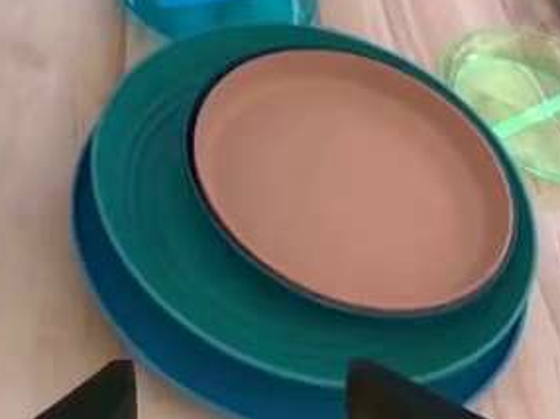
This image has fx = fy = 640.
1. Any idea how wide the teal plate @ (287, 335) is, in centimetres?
24.6cm.
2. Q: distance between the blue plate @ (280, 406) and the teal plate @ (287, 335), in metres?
0.033m.
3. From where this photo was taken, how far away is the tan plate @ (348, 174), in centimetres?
36.7cm.
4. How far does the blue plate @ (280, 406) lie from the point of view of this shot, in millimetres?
297mm.
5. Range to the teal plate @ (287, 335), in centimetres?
29.6cm.
